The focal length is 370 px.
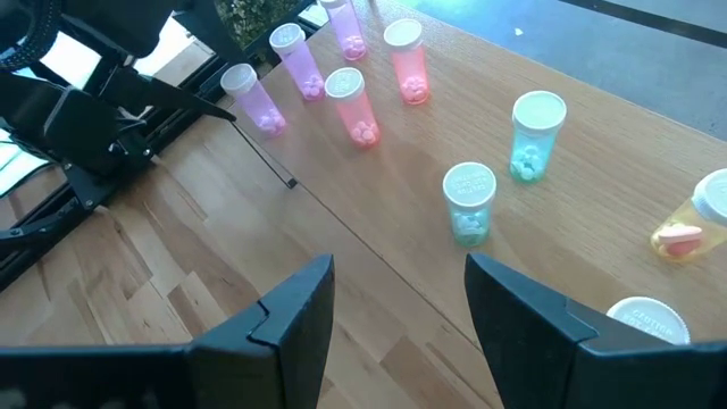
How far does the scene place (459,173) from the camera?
0.19 m

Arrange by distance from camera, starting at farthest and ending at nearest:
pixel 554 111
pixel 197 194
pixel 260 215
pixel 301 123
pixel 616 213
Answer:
pixel 197 194 → pixel 260 215 → pixel 301 123 → pixel 616 213 → pixel 554 111

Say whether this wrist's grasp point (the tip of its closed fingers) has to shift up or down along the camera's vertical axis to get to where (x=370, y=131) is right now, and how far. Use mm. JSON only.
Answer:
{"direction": "up", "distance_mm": 75}

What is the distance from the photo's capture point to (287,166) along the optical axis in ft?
1.00

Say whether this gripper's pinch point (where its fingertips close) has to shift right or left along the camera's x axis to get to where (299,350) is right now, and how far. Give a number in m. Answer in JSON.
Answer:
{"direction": "left", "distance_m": 0.024}

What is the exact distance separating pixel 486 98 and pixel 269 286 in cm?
30.4

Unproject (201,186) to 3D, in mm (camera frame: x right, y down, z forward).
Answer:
(-240, -26, 520)

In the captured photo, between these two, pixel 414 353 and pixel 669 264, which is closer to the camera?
pixel 669 264

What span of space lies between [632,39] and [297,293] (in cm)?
186.3

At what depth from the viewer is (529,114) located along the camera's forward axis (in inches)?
7.72

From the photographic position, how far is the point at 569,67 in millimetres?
1461

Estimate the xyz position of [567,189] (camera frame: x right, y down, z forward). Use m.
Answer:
(0.127, -0.011, 0.237)

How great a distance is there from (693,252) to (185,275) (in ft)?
1.60

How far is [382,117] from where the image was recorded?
0.30m

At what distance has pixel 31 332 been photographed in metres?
0.48

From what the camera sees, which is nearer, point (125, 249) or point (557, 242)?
point (557, 242)

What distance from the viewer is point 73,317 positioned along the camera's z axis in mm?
472

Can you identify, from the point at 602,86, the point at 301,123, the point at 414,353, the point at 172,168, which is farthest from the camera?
the point at 602,86

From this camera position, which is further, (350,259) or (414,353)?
(350,259)

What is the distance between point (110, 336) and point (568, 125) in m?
0.54

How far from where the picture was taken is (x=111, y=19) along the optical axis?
24.4 centimetres

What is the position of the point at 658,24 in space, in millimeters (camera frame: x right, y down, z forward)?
(1146, -722, 1453)

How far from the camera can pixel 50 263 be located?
52.6 cm

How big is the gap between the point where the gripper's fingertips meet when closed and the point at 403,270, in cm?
13.3

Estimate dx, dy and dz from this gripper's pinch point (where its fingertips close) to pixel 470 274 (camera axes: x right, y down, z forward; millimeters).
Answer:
(17, 1, -7)

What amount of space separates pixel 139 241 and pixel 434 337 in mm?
416

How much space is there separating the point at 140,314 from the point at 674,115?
1.62 m
